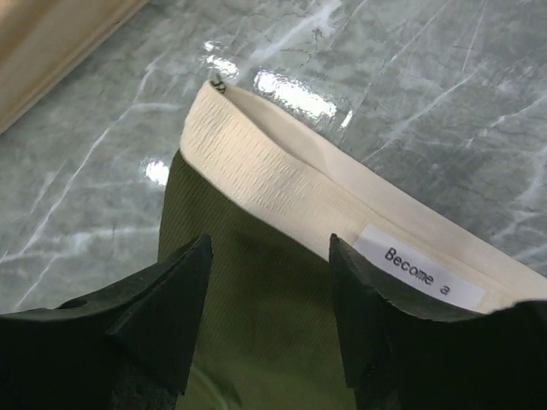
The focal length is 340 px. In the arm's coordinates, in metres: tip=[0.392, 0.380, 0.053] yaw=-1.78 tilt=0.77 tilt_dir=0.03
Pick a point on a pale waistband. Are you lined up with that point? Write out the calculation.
Pale waistband: at (282, 184)
Going straight down, the gripper lands at: (279, 234)
Gap right in the image ≈ 0.003 m
Gap up in the image ≈ 0.026 m
Image right, in the arm's axes = (cos(yaw), sin(yaw)) = (cos(-1.78), sin(-1.78)) = (-0.208, -0.978)
Image up, in the arm's axes = (-sin(yaw), cos(yaw)) = (0.978, -0.208)
Move = gap right × image right + gap up × image up = 0.003 × (-0.208, -0.978) + 0.026 × (0.978, -0.208) = (0.025, -0.008) m
New position = tip + move = (0.392, 0.380) + (0.025, -0.008) = (0.417, 0.372) m
Distance to move = √(0.025² + (-0.008)²) = 0.026 m
Lined up (within 0.02 m)? 0.026 ≥ 0.02, so no
